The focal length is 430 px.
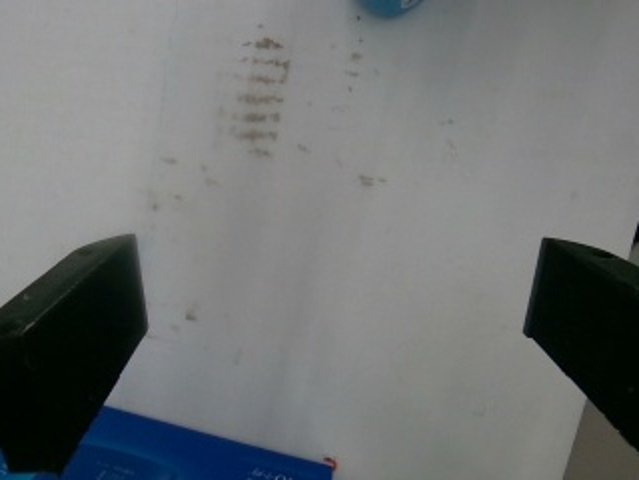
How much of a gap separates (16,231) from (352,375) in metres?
0.245

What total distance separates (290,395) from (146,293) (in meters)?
0.116

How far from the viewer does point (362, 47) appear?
260 mm

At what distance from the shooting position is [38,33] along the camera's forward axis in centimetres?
26.6

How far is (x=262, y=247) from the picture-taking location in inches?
10.77

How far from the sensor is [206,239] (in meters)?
0.275

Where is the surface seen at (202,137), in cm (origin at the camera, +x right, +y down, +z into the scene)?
(-7.4, -6.5, 26.9)

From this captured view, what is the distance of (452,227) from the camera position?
0.880 feet

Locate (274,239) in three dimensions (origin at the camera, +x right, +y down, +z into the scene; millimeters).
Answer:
(-29, -1, 273)

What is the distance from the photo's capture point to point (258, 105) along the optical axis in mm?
265

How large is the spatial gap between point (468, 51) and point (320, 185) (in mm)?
116

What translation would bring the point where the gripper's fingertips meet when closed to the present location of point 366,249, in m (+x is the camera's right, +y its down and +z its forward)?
(0.026, -0.001, 0.158)

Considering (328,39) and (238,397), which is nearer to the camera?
(328,39)

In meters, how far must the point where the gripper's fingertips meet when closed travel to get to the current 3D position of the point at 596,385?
0.060

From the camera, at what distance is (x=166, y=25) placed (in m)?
0.263

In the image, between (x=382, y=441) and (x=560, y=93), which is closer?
(x=560, y=93)

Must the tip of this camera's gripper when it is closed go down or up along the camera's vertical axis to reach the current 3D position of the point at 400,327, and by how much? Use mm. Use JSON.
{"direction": "down", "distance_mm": 48}

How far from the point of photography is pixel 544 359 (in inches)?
10.80

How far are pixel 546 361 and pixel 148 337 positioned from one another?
9.98 inches

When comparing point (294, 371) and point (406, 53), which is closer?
point (406, 53)

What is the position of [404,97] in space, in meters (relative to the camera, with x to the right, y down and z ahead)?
(0.050, -0.085, 0.262)

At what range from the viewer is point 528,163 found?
10.36 inches

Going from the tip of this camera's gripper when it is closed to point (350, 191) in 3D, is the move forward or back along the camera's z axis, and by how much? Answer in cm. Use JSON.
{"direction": "forward", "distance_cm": 15.5}

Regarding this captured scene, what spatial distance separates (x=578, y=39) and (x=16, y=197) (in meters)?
0.363

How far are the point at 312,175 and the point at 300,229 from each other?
0.034m
